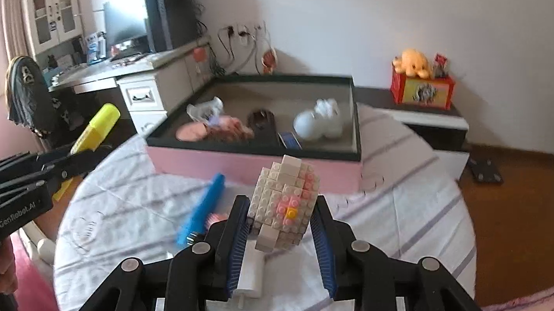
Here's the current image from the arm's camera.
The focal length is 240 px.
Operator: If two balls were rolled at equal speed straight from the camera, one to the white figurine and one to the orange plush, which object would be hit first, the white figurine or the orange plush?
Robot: the white figurine
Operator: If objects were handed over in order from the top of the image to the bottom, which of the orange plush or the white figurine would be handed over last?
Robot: the white figurine
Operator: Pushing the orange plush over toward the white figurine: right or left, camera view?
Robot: left
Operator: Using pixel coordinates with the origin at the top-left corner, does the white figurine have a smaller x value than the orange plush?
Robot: yes
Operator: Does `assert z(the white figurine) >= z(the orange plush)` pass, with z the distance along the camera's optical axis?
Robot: no
